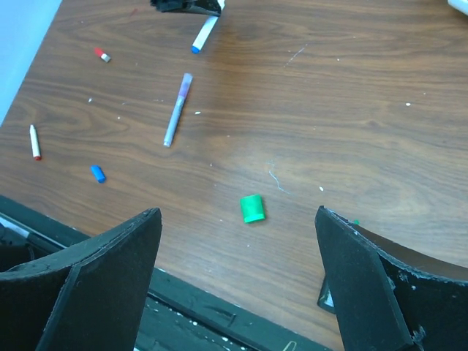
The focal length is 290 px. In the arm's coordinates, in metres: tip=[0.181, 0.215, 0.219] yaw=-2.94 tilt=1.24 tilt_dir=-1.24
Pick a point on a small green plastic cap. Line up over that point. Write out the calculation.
Small green plastic cap: at (252, 208)
Going straight down, the gripper lands at: (301, 250)
Offset right in the image ≈ -0.052 m
Offset up in the image ≈ 0.049 m
Image right, in the arm's axes = (cos(yaw), sin(yaw)) = (cos(-2.94), sin(-2.94)) = (-0.980, -0.200)
Image up, in the arm's axes = (-sin(yaw), cos(yaw)) = (0.200, -0.980)
Move = offset right × image right + offset up × image up = -0.052 × (-0.980, -0.200) + 0.049 × (0.200, -0.980) = (0.061, -0.038) m
Target = tip + move = (0.181, 0.215) + (0.061, -0.038) = (0.242, 0.177) m
Distance to move = √(0.061² + (-0.038)²) = 0.072 m
Already lined up (within 0.02 m)? 0.072 ≥ 0.02, so no
